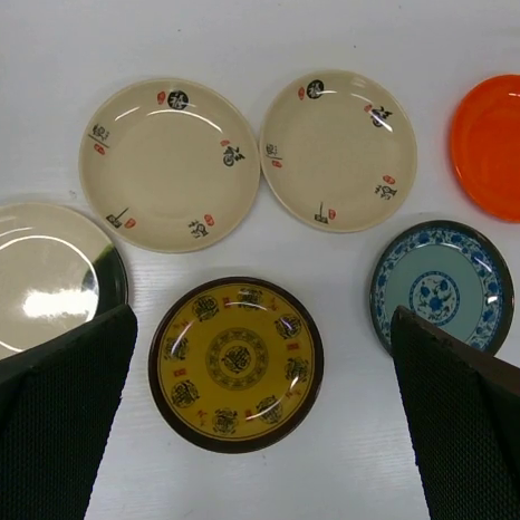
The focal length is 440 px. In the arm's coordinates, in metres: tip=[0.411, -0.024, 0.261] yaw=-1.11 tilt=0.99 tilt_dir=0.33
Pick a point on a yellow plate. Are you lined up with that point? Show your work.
Yellow plate: at (237, 347)
Spot straight below the gripper: (220, 308)
Error right in the image: about 0.015 m
Error up in the image: about -0.034 m
Image right, in the arm's axes = (cos(yaw), sin(yaw)) = (cos(-1.11), sin(-1.11)) = (0.445, -0.896)
Image up, in the arm's axes = (-sin(yaw), cos(yaw)) = (0.896, 0.445)
Move = error right * image right + error up * image up = 0.015 * (0.445, -0.896) + (-0.034) * (0.896, 0.445) = (-0.024, -0.029) m
Target = tip + move = (0.411, -0.024) + (-0.024, -0.029) = (0.387, -0.053) m
Distance to move = sqrt((-0.024)^2 + (-0.029)^2) = 0.038 m
Lined up (within 0.02 m)? 0.038 >= 0.02, so no
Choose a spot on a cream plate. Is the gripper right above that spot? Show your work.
Cream plate: at (26, 272)
Spot straight below the gripper: (220, 308)
Error right in the image: about -0.160 m
Error up in the image: about 0.028 m
Image right, in the arm's axes = (cos(yaw), sin(yaw)) = (cos(-1.11), sin(-1.11)) = (0.445, -0.896)
Image up, in the arm's axes = (-sin(yaw), cos(yaw)) = (0.896, 0.445)
Move = error right * image right + error up * image up = -0.160 * (0.445, -0.896) + 0.028 * (0.896, 0.445) = (-0.046, 0.156) m
Target = tip + move = (0.411, -0.024) + (-0.046, 0.156) = (0.365, 0.132) m
Distance to move = sqrt((-0.046)^2 + 0.156^2) = 0.163 m
Lined up (within 0.02 m)? 0.163 >= 0.02, so no
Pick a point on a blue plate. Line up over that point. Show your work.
Blue plate: at (442, 270)
Spot straight below the gripper: (220, 308)
Error right in the image: about 0.213 m
Error up in the image: about 0.038 m
Image right, in the arm's axes = (cos(yaw), sin(yaw)) = (cos(-1.11), sin(-1.11)) = (0.445, -0.896)
Image up, in the arm's axes = (-sin(yaw), cos(yaw)) = (0.896, 0.445)
Move = error right * image right + error up * image up = 0.213 * (0.445, -0.896) + 0.038 * (0.896, 0.445) = (0.129, -0.174) m
Target = tip + move = (0.411, -0.024) + (0.129, -0.174) = (0.540, -0.198) m
Distance to move = sqrt(0.129^2 + (-0.174)^2) = 0.217 m
Lined up already (within 0.02 m)? 0.217 >= 0.02, so no
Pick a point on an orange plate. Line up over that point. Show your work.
Orange plate: at (514, 141)
Spot straight below the gripper: (220, 308)
Error right in the image: about 0.296 m
Error up in the image: about 0.173 m
Image right, in the arm's axes = (cos(yaw), sin(yaw)) = (cos(-1.11), sin(-1.11)) = (0.445, -0.896)
Image up, in the arm's axes = (-sin(yaw), cos(yaw)) = (0.896, 0.445)
Move = error right * image right + error up * image up = 0.296 * (0.445, -0.896) + 0.173 * (0.896, 0.445) = (0.287, -0.188) m
Target = tip + move = (0.411, -0.024) + (0.287, -0.188) = (0.698, -0.212) m
Distance to move = sqrt(0.287^2 + (-0.188)^2) = 0.343 m
Lined up already (within 0.02 m)? 0.343 >= 0.02, so no
